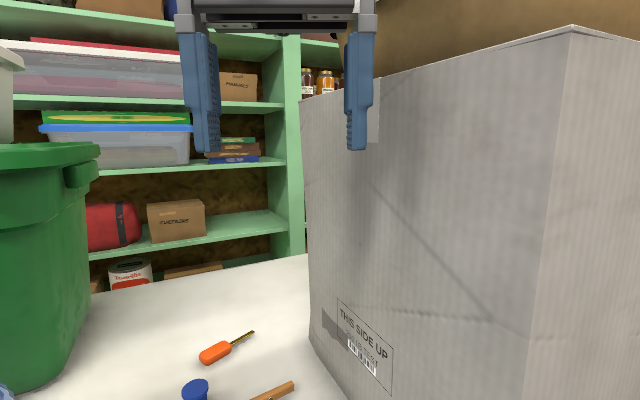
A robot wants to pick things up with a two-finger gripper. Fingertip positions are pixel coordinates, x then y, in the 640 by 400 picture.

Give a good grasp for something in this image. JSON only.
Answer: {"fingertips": [[195, 365], [248, 343]]}

